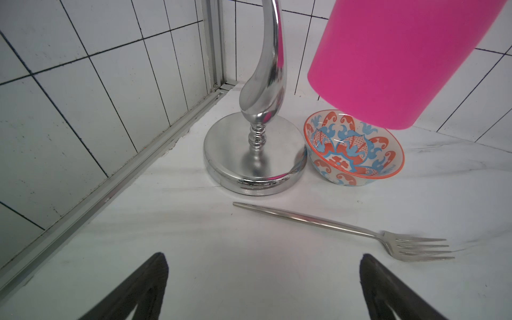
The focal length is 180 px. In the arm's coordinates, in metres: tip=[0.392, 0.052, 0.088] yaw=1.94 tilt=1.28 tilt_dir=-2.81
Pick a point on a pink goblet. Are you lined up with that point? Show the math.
Pink goblet: at (402, 55)
Going straight down, the gripper lands at: (253, 297)
Gap right in the picture ~ 0.065 m
Gap up in the picture ~ 0.073 m
Picture right, in the arm's axes = (cos(yaw), sin(yaw)) = (cos(1.94), sin(1.94)) = (-0.361, 0.933)
Picture up, in the arm's axes = (-sin(yaw), cos(yaw)) = (-0.933, -0.361)
Move = gap right * picture right + gap up * picture up = 0.065 * (-0.361, 0.933) + 0.073 * (-0.933, -0.361) = (-0.092, 0.034) m
Goal = tip + move = (0.392, 0.052) + (-0.092, 0.034) = (0.300, 0.086) m
Length of the move = sqrt((-0.092)**2 + 0.034**2) = 0.098 m
Lined up (within 0.02 m)? 0.098 >= 0.02, so no
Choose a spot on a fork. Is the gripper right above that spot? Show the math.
Fork: at (360, 232)
Going straight down, the gripper lands at: (253, 297)
Gap right in the picture ~ 0.113 m
Gap up in the picture ~ 0.056 m
Picture right, in the arm's axes = (cos(yaw), sin(yaw)) = (cos(1.94), sin(1.94)) = (-0.361, 0.933)
Picture up, in the arm's axes = (-sin(yaw), cos(yaw)) = (-0.933, -0.361)
Move = gap right * picture right + gap up * picture up = 0.113 * (-0.361, 0.933) + 0.056 * (-0.933, -0.361) = (-0.093, 0.085) m
Goal = tip + move = (0.392, 0.052) + (-0.093, 0.085) = (0.299, 0.137) m
Length of the move = sqrt((-0.093)**2 + 0.085**2) = 0.126 m
Lined up (within 0.02 m)? 0.126 >= 0.02, so no
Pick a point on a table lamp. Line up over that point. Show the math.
Table lamp: at (254, 157)
Going straight down, the gripper lands at: (253, 297)
Gap right in the picture ~ -0.005 m
Gap up in the picture ~ 0.136 m
Picture right, in the arm's axes = (cos(yaw), sin(yaw)) = (cos(1.94), sin(1.94)) = (-0.361, 0.933)
Picture up, in the arm's axes = (-sin(yaw), cos(yaw)) = (-0.933, -0.361)
Move = gap right * picture right + gap up * picture up = -0.005 * (-0.361, 0.933) + 0.136 * (-0.933, -0.361) = (-0.125, -0.054) m
Goal = tip + move = (0.392, 0.052) + (-0.125, -0.054) = (0.267, -0.002) m
Length of the move = sqrt((-0.125)**2 + (-0.054)**2) = 0.136 m
Lined up before moving (within 0.02 m)? 0.136 >= 0.02, so no
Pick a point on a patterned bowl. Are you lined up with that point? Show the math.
Patterned bowl: at (354, 155)
Going straight down, the gripper lands at: (253, 297)
Gap right in the picture ~ 0.143 m
Gap up in the picture ~ 0.164 m
Picture right, in the arm's axes = (cos(yaw), sin(yaw)) = (cos(1.94), sin(1.94)) = (-0.361, 0.933)
Picture up, in the arm's axes = (-sin(yaw), cos(yaw)) = (-0.933, -0.361)
Move = gap right * picture right + gap up * picture up = 0.143 * (-0.361, 0.933) + 0.164 * (-0.933, -0.361) = (-0.205, 0.074) m
Goal = tip + move = (0.392, 0.052) + (-0.205, 0.074) = (0.187, 0.126) m
Length of the move = sqrt((-0.205)**2 + 0.074**2) = 0.218 m
Lined up (within 0.02 m)? 0.218 >= 0.02, so no
